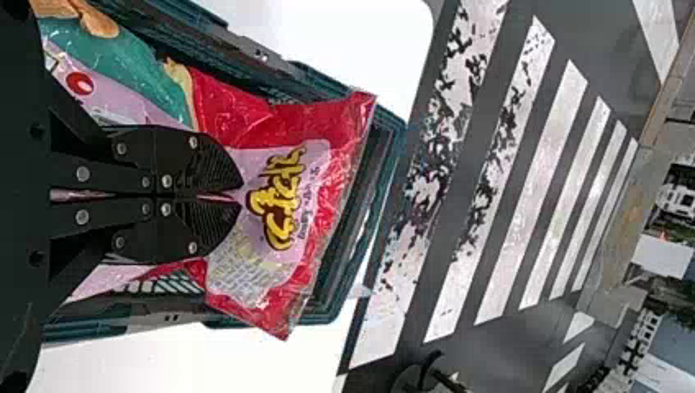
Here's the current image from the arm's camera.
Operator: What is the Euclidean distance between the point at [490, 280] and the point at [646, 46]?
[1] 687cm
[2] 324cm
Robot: 2
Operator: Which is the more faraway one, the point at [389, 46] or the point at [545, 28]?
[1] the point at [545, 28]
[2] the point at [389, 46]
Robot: 1
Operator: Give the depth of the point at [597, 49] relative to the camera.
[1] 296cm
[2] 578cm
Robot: 1
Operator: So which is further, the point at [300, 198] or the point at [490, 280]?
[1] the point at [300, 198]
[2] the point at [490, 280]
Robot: 2
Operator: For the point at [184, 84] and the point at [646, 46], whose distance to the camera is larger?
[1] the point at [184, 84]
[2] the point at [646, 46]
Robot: 2
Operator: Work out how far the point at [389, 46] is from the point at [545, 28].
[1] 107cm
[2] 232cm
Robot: 2
